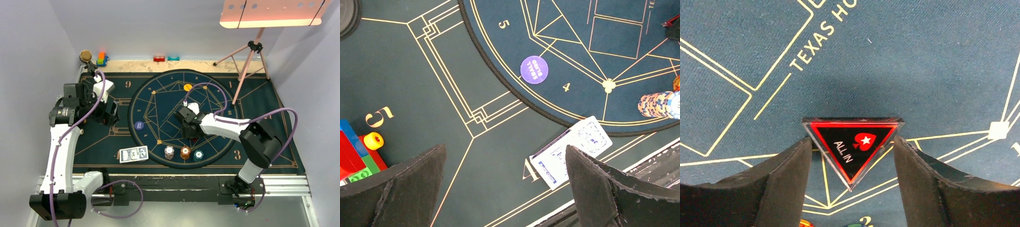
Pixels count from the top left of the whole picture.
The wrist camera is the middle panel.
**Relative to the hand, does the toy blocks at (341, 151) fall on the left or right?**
The lateral correction needed for the toy blocks at (341, 151) is to the left.

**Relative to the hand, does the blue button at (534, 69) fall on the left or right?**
The lateral correction needed for the blue button at (534, 69) is to the right.

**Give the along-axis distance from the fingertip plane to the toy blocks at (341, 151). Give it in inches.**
Looking down the gripper's axis, the fingertips are behind the toy blocks at (341, 151) by 2.5 inches.

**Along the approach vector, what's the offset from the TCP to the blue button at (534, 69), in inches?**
In the gripper's forward direction, the gap from the tips to the blue button at (534, 69) measures 8.1 inches.

